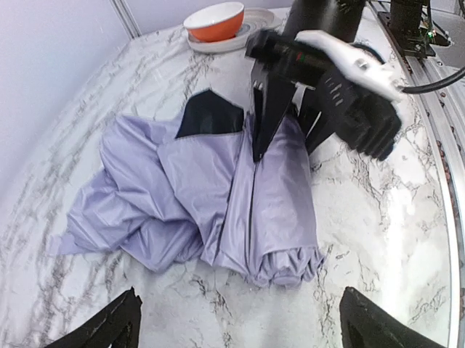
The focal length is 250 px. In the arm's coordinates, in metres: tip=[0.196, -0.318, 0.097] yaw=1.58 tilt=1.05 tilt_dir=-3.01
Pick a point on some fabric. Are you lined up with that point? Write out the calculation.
Fabric: at (179, 193)
Where the gripper would land if lowered straight down: (265, 315)
Offset right in the image ≈ -0.053 m
Offset up in the image ≈ 0.083 m
Image right, in the arm's axes = (cos(yaw), sin(yaw)) = (cos(1.58), sin(1.58)) = (-0.009, 1.000)
Image up, in the arm's axes = (-sin(yaw), cos(yaw)) = (-1.000, -0.009)
Move = offset right · image right + offset up · image up = -0.053 · (-0.009, 1.000) + 0.083 · (-1.000, -0.009) = (-0.083, -0.054) m
Target = tip + move = (0.196, -0.318) + (-0.083, -0.054) = (0.113, -0.372) m
Distance to move = √((-0.083)² + (-0.054)²) = 0.099 m
Lined up (within 0.02 m)? 0.099 ≥ 0.02, so no
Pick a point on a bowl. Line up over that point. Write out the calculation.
Bowl: at (215, 23)
Where the gripper would land if lowered straight down: (265, 315)
Offset right in the image ≈ -0.041 m
Offset up in the image ≈ 0.404 m
Image right, in the arm's axes = (cos(yaw), sin(yaw)) = (cos(1.58), sin(1.58)) = (-0.009, 1.000)
Image up, in the arm's axes = (-sin(yaw), cos(yaw)) = (-1.000, -0.009)
Move = offset right · image right + offset up · image up = -0.041 · (-0.009, 1.000) + 0.404 · (-1.000, -0.009) = (-0.404, -0.045) m
Target = tip + move = (0.196, -0.318) + (-0.404, -0.045) = (-0.208, -0.363) m
Distance to move = √((-0.404)² + (-0.045)²) = 0.406 m
Already lined up (within 0.02 m)? 0.406 ≥ 0.02, so no
